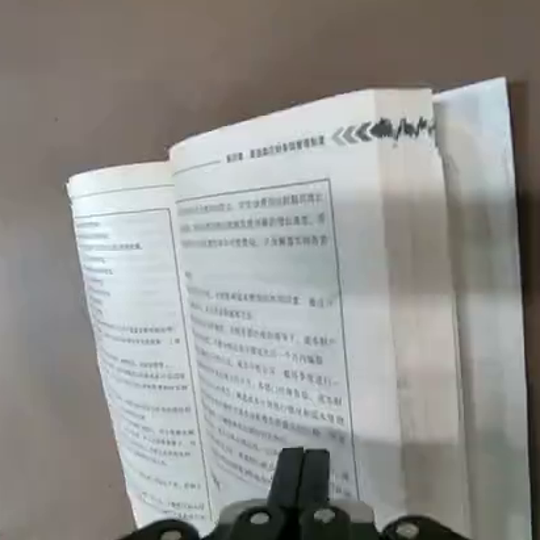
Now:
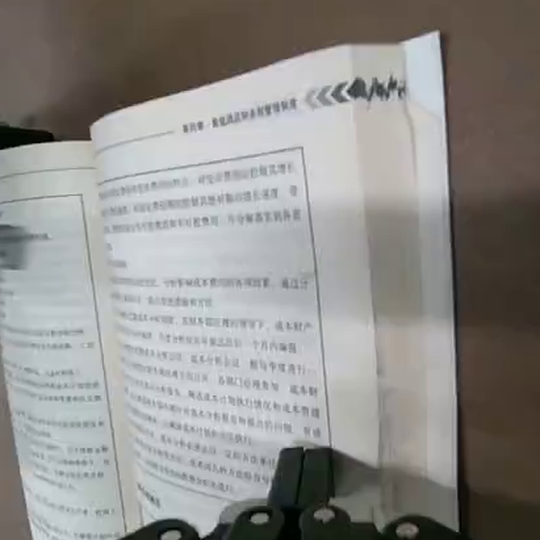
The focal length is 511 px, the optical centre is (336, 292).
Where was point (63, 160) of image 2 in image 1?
[153, 179]
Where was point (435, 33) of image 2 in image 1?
[501, 79]
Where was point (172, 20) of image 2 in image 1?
[253, 56]
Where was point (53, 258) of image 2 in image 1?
[144, 264]
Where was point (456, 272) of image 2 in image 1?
[521, 272]
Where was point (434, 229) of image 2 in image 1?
[502, 237]
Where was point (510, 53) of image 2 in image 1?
out of view
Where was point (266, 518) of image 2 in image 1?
on the gripper
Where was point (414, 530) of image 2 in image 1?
on the gripper
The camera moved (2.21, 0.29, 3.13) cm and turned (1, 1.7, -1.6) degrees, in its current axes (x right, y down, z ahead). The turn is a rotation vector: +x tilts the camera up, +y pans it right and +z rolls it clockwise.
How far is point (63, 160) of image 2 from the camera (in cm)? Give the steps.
Match in image 1: (153, 179)
Lens distortion: small
With the camera's turn undone = (153, 179) rotated by (-1, -1.7, 1.6) degrees = (140, 182)
Shift in x = 140 - 63 = 77 px
Pixels from centre = 140 - 336 = -196 px
Depth = (focal length * move right - pixels from centre * move ahead) / shift = (511 * 2.21 - (-196) * 3.13) / 77 = (1129.31 - (-613.48)) / 77 = 1742.79 / 77 = 22.6 cm
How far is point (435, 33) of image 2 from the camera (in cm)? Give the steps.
Match in image 1: (501, 79)
Lens distortion: small
With the camera's turn undone = (501, 79) rotated by (-1, -1.7, 1.6) degrees = (489, 96)
Shift in y = 96 - 33 = 63 px
Pixels from centre = 96 - 292 = -196 px
Depth = (focal length * move down - pixels from centre * move ahead) / shift = (511 * 0.29 - (-196) * 3.13) / 63 = (148.19 - (-613.48)) / 63 = 761.67 / 63 = 12.1 cm
